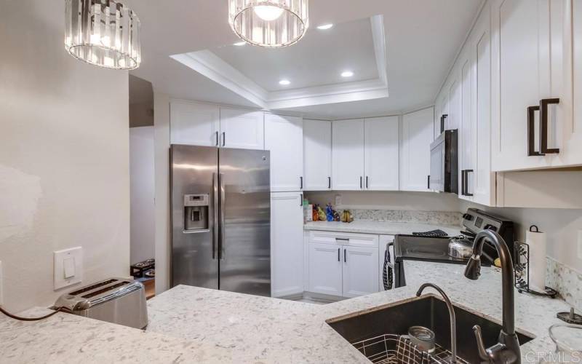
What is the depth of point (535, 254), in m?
1.251
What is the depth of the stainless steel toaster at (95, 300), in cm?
80.9
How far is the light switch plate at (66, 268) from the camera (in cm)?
85.3
